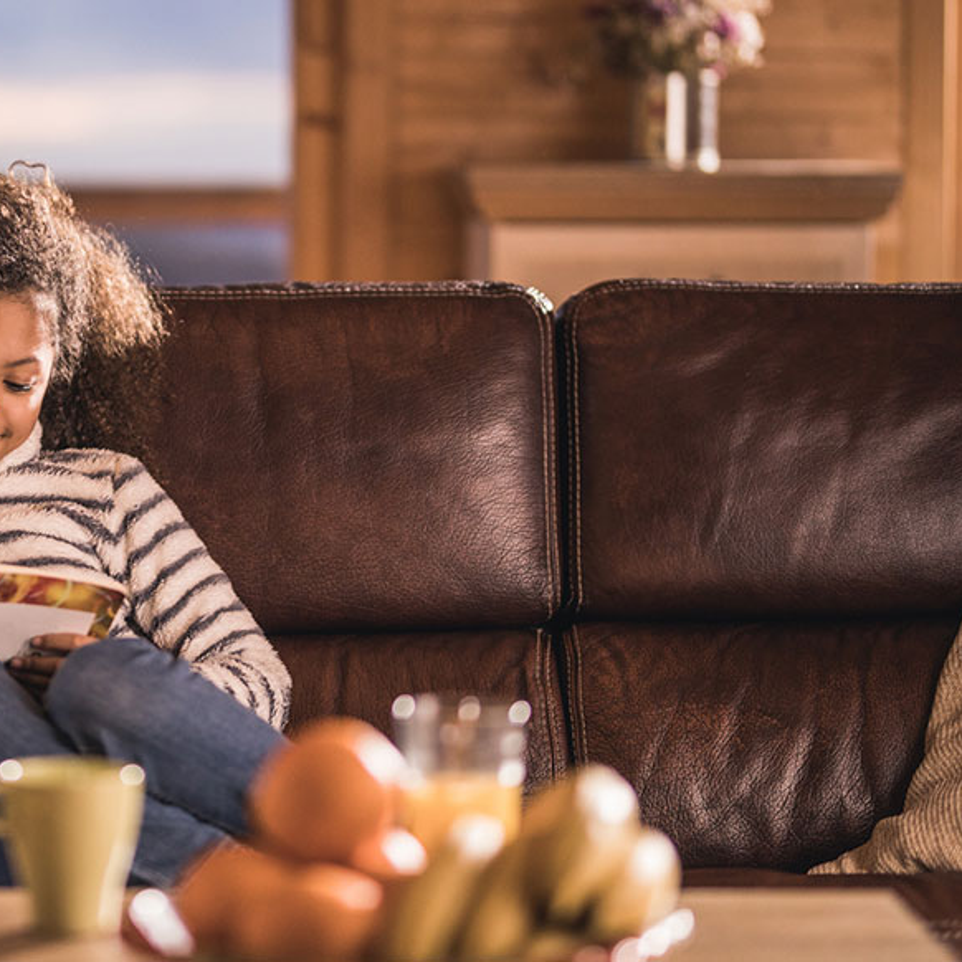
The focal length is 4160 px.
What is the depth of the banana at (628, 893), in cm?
309.3
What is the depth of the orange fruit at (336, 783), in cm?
308.4
